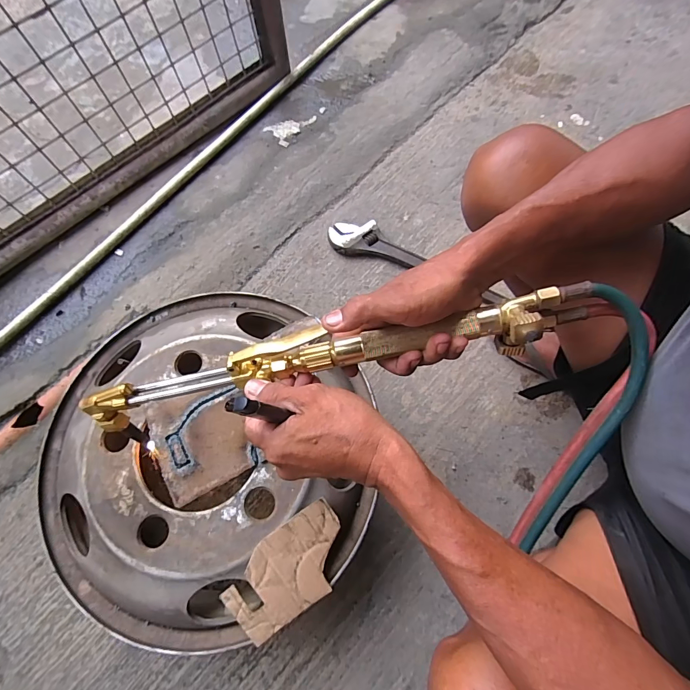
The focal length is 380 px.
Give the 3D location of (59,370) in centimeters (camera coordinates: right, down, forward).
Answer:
(-52.4, 4.6, 69.3)

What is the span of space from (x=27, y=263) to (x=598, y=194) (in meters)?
0.977

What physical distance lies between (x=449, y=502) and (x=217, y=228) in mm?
716

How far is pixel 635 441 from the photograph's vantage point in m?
0.356

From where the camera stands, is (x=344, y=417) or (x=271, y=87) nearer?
(x=344, y=417)

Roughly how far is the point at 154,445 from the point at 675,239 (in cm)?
63.3

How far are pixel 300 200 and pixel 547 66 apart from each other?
2.419ft

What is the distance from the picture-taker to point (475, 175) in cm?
39.6

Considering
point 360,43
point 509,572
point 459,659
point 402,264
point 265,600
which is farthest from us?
point 360,43

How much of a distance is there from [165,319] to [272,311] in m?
0.159

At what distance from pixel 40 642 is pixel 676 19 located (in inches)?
76.70

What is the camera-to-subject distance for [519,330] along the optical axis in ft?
0.989

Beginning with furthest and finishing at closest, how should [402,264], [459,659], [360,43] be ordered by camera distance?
[360,43]
[402,264]
[459,659]

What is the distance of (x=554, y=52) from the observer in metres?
0.994

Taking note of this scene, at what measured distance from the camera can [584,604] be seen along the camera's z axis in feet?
0.783

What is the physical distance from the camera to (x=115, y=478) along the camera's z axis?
1.444 ft

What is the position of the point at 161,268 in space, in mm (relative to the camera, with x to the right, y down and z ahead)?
(-368, -152, 760)

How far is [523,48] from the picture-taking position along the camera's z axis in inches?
39.59

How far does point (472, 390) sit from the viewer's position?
2.223 feet

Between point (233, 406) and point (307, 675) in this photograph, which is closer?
point (233, 406)

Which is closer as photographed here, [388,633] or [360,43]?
[388,633]

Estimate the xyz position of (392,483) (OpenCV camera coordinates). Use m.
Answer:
(0.034, 0.098, 0.268)

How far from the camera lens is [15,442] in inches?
25.71
